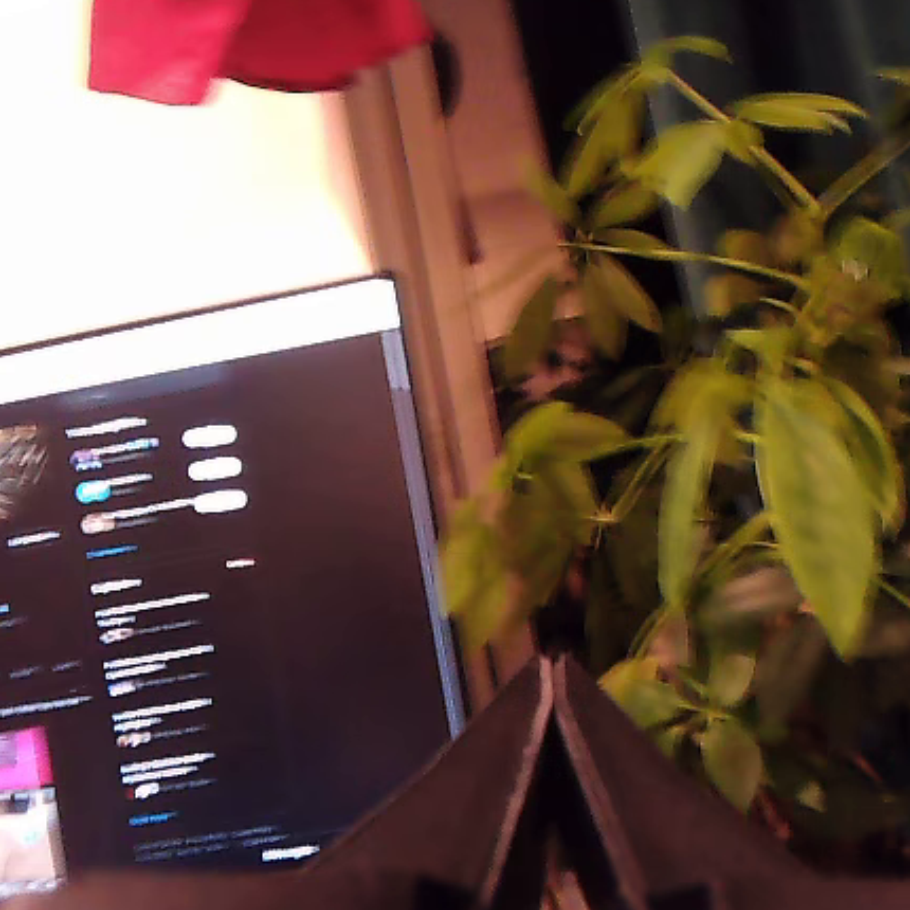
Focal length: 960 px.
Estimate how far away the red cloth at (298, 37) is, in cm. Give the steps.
Actual span ≈ 18.9 cm
Edge pixels: (89, 37), (424, 37)
Apparent span = 424 - 89 = 335 px
Depth = focal length × actual span / apparent span = 960 × 18.9 / 335 = 54.2 cm
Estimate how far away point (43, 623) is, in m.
0.542
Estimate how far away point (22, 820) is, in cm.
54.4
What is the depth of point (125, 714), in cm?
53.7
